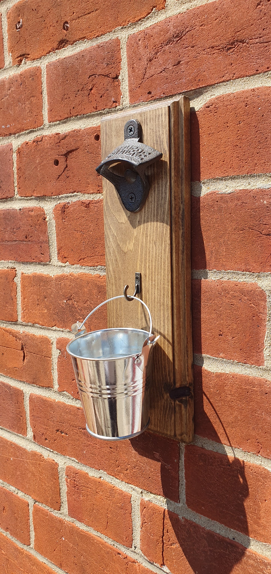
Guess the length of the cast iron bottle opener. around 80 millimeters
Grasp planning: width of the cast iron bottle opener? around 56 millimeters
I'm curious how long the metal bucket at pixel (114, 378) is. around 118 millimeters
What distance is the red brick at pixel (106, 456) from the camera at? around 627 millimeters
How much is the distance from the wooden board at pixel (155, 257) to the red brick at pixel (106, 456)? around 234 millimeters
how long is the thing, the wooden board around 290 millimeters
How far away from the viewer does the metal bucket at pixel (114, 378) sit? around 480 millimeters
